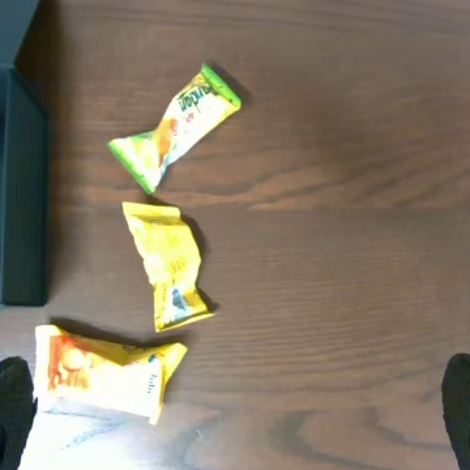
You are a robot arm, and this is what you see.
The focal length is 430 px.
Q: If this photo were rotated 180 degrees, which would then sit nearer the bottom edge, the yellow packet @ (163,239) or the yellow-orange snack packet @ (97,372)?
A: The yellow packet
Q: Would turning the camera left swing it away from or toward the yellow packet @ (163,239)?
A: Toward
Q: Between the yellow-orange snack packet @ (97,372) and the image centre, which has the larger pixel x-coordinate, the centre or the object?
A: The centre
